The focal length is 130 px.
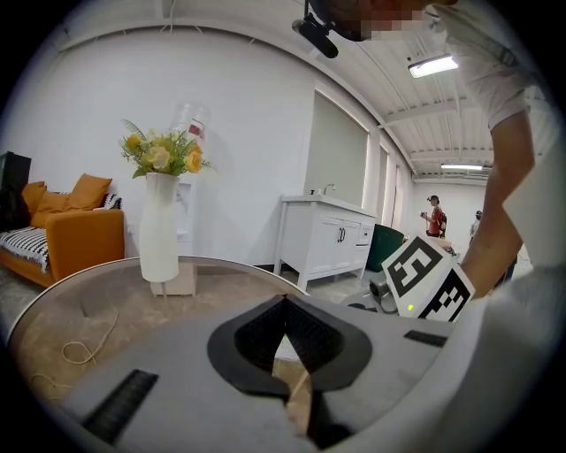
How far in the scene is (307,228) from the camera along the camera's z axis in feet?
3.20

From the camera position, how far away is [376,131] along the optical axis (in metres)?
2.04

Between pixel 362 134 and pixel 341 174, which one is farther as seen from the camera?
pixel 362 134

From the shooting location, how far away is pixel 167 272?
0.24 metres

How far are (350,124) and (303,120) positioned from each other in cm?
121.7

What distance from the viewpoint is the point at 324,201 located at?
88.7 cm

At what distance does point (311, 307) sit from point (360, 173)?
2607mm

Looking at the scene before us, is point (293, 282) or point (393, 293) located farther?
point (293, 282)

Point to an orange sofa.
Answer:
(66,234)

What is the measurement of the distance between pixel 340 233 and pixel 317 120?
156.0 cm

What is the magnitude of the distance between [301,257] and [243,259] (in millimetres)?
558

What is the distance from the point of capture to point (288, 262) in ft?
3.87

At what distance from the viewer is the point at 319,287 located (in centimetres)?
118.9

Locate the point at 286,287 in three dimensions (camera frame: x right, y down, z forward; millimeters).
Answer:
(8, 166, 348)

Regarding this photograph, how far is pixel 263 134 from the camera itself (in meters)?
1.13

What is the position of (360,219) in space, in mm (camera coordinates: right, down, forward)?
(763, -67, 1219)

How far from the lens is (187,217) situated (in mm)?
711

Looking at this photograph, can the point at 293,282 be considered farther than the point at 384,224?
No
